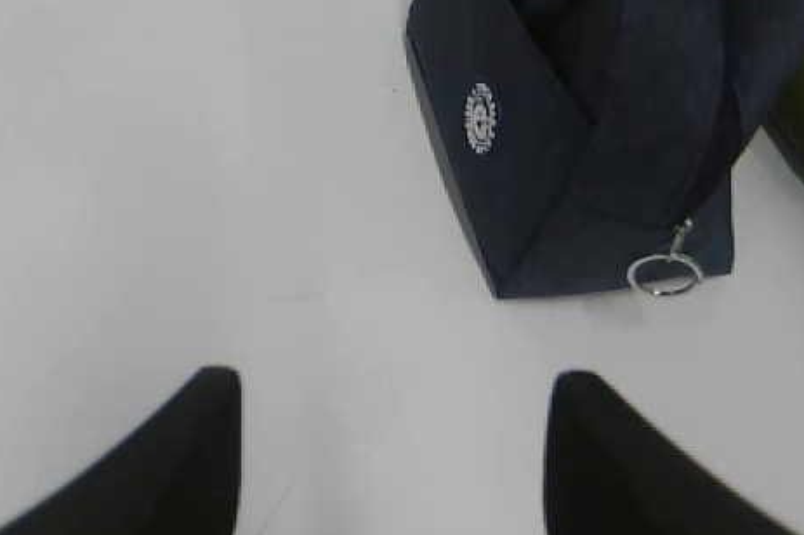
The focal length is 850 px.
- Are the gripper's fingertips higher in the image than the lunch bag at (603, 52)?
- No.
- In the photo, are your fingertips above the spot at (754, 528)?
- Yes.
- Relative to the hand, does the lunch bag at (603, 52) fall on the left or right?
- The lunch bag at (603, 52)? right.
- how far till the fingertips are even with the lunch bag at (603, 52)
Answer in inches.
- About 8.0in along the axis.
